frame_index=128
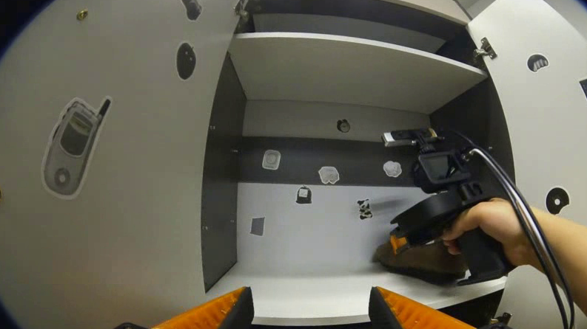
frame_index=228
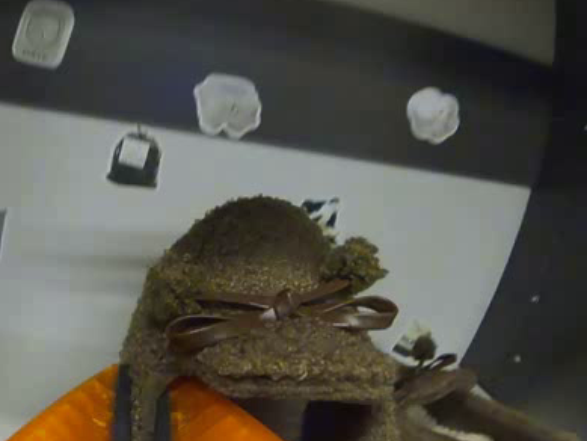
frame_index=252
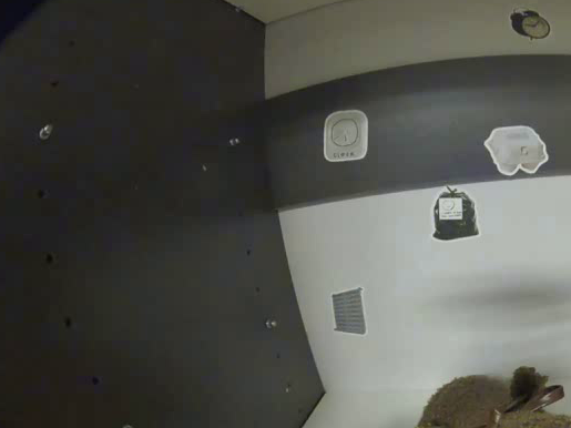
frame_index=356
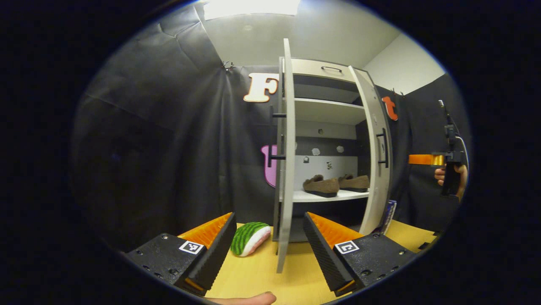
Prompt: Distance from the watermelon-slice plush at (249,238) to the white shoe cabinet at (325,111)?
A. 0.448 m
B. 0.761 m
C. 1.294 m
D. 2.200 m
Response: B

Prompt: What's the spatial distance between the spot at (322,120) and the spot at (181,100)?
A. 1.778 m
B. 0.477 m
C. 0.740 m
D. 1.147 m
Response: C

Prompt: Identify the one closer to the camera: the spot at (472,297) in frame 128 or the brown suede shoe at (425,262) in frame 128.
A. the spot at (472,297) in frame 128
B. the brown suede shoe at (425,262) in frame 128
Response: A

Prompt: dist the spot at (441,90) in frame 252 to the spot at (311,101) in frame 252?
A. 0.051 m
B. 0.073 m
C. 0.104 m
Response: C

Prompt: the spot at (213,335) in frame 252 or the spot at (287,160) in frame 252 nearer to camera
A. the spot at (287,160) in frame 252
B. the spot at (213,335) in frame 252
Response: B

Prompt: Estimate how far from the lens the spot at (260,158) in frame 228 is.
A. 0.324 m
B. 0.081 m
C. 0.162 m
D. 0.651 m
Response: A

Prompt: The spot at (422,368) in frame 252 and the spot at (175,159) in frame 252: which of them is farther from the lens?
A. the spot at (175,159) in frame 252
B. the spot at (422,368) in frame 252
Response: B

